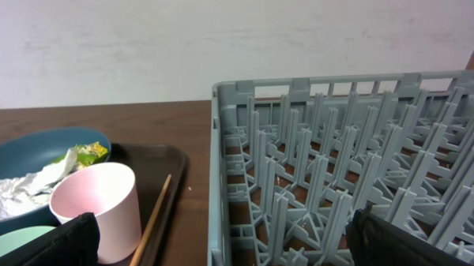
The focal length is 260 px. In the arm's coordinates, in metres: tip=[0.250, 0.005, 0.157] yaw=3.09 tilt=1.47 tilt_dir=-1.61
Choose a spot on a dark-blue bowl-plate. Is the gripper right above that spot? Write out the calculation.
Dark-blue bowl-plate: at (18, 158)
Where the gripper would land: below the picture
Gap right in the picture ≈ -0.322 m
Gap up in the picture ≈ 0.258 m
Picture right, in the arm's axes = (cos(yaw), sin(yaw)) = (cos(3.09), sin(3.09)) = (-0.999, 0.052)
Picture up, in the arm's axes = (-sin(yaw), cos(yaw)) = (-0.052, -0.999)
Move = gap right * picture right + gap up * picture up = -0.322 * (-0.999, 0.052) + 0.258 * (-0.052, -0.999) = (0.308, -0.274) m
Target = tip + move = (0.250, 0.005) + (0.308, -0.274) = (0.558, -0.269) m
Length of the move = sqrt(0.308^2 + (-0.274)^2) = 0.412 m
Lined up (within 0.02 m)? 0.412 >= 0.02, so no
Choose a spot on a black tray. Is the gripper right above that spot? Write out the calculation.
Black tray: at (155, 161)
Where the gripper would land: below the picture
Gap right in the picture ≈ -0.117 m
Gap up in the picture ≈ 0.276 m
Picture right, in the arm's axes = (cos(yaw), sin(yaw)) = (cos(3.09), sin(3.09)) = (-0.999, 0.052)
Picture up, in the arm's axes = (-sin(yaw), cos(yaw)) = (-0.052, -0.999)
Move = gap right * picture right + gap up * picture up = -0.117 * (-0.999, 0.052) + 0.276 * (-0.052, -0.999) = (0.103, -0.282) m
Target = tip + move = (0.250, 0.005) + (0.103, -0.282) = (0.353, -0.277) m
Length of the move = sqrt(0.103^2 + (-0.282)^2) = 0.300 m
Lined up (within 0.02 m)? 0.300 >= 0.02, so no
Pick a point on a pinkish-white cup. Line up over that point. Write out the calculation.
Pinkish-white cup: at (97, 190)
Where the gripper would land: below the picture
Gap right in the picture ≈ -0.140 m
Gap up in the picture ≈ 0.144 m
Picture right, in the arm's axes = (cos(yaw), sin(yaw)) = (cos(3.09), sin(3.09)) = (-0.999, 0.052)
Picture up, in the arm's axes = (-sin(yaw), cos(yaw)) = (-0.052, -0.999)
Move = gap right * picture right + gap up * picture up = -0.140 * (-0.999, 0.052) + 0.144 * (-0.052, -0.999) = (0.132, -0.151) m
Target = tip + move = (0.250, 0.005) + (0.132, -0.151) = (0.382, -0.146) m
Length of the move = sqrt(0.132^2 + (-0.151)^2) = 0.201 m
Lined up before the move (within 0.02 m)? 0.201 >= 0.02, so no
